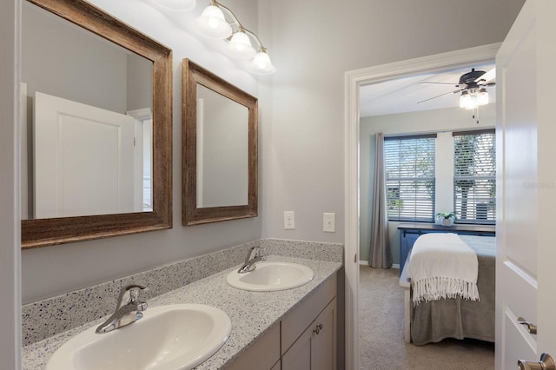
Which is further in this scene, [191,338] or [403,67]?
[403,67]

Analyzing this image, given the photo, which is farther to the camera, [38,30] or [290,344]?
[290,344]

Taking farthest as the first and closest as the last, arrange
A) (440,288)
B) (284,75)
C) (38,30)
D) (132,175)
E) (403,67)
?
(440,288) → (284,75) → (403,67) → (132,175) → (38,30)

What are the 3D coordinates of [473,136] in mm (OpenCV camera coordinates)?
(2956, -731, 4480)

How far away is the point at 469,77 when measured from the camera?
8.99 feet

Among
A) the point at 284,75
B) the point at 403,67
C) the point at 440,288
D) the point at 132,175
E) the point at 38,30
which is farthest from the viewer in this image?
the point at 440,288

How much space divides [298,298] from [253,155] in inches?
39.0

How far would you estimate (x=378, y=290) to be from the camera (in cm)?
374

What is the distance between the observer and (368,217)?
16.2ft

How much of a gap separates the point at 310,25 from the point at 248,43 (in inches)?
20.0

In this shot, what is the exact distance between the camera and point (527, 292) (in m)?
0.98

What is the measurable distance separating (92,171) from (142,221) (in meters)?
0.27

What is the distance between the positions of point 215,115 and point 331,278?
1115mm

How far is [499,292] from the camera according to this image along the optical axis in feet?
4.35

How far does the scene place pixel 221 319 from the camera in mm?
983

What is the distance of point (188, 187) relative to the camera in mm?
1395

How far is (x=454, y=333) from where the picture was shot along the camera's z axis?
240cm

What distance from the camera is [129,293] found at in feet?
3.23

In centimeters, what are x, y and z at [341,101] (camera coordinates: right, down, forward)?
(39, -52, 182)

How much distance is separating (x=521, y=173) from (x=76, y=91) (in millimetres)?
1557

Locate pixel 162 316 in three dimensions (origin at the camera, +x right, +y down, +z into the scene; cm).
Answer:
(-40, 46, 103)

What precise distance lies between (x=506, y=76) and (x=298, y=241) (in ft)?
4.47

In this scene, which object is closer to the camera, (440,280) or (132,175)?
(132,175)
